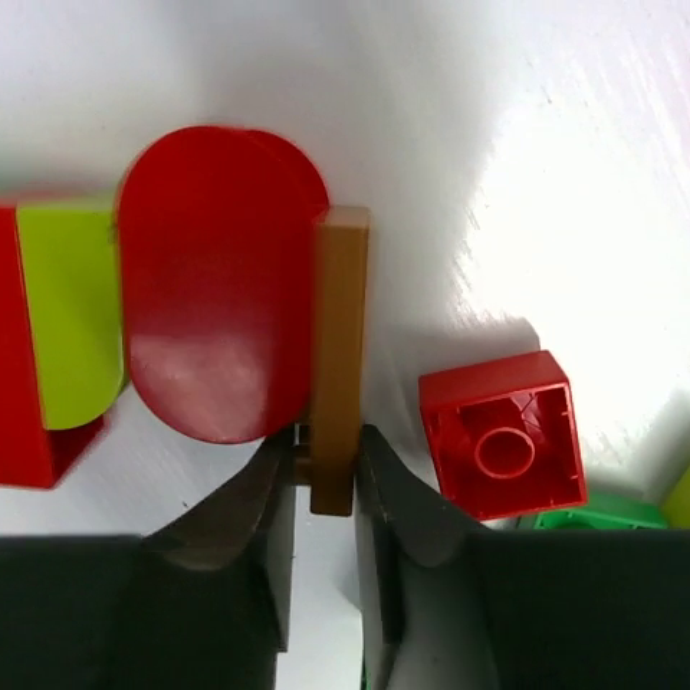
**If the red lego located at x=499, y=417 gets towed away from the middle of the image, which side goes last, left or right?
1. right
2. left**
2

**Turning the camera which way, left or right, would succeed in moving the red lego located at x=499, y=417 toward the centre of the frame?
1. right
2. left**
1

